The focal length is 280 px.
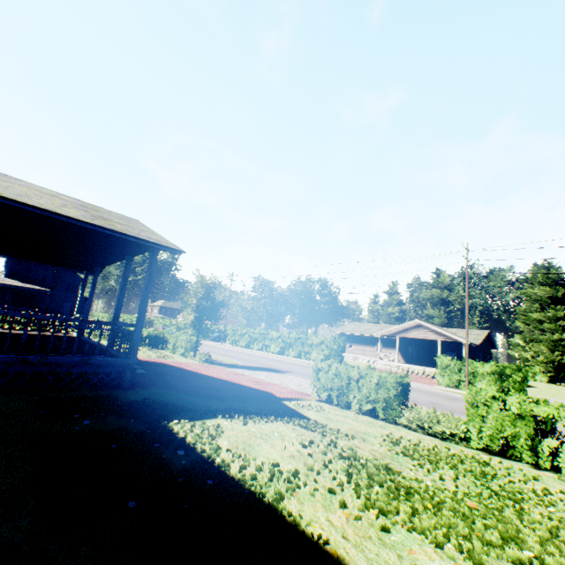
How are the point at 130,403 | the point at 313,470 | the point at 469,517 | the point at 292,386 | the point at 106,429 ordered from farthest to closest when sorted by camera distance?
the point at 292,386
the point at 130,403
the point at 106,429
the point at 313,470
the point at 469,517

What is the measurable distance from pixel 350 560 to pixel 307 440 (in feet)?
10.3

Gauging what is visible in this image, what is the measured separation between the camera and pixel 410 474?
5520 millimetres

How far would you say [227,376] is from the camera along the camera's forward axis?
1538 centimetres

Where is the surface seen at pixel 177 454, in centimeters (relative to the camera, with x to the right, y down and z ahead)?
(-163, 265, 436)

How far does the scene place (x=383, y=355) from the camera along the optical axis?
38062 millimetres

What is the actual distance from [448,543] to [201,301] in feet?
66.1

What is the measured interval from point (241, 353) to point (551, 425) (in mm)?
29452

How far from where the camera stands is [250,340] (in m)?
42.9

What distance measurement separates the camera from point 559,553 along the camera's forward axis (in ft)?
10.1

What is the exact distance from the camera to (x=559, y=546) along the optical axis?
3.29 m

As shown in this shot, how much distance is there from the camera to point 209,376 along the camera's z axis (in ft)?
45.8

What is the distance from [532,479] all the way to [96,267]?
17.9m

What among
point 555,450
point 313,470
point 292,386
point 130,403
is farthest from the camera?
point 292,386

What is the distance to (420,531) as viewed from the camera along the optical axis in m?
3.04

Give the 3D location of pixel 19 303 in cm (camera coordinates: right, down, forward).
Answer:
(-3730, 295, 4012)

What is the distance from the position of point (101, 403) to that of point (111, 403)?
12.7 inches

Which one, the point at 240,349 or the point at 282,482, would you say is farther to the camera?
the point at 240,349

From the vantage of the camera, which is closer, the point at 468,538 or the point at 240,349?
the point at 468,538

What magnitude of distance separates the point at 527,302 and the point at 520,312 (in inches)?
115

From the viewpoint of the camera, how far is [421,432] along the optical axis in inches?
395

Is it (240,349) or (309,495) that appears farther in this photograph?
(240,349)

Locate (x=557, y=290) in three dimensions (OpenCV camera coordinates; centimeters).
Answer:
(6041, 165, 6206)
